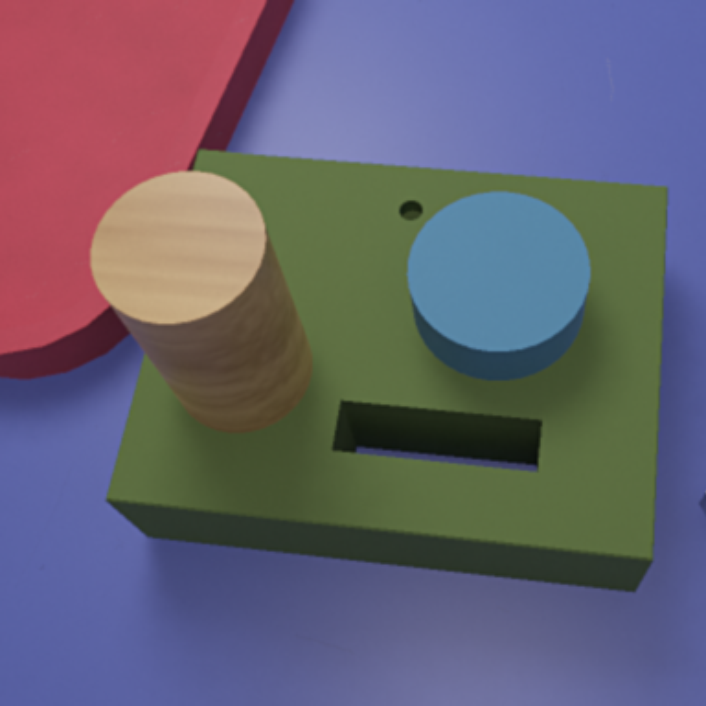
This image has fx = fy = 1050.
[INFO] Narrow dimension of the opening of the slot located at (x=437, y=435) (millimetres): 13
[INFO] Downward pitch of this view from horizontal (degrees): 64
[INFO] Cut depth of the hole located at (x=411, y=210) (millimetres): 5
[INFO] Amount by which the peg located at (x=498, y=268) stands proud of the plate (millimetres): 17
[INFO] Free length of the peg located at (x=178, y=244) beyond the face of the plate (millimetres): 59
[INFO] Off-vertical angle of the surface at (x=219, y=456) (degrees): 90
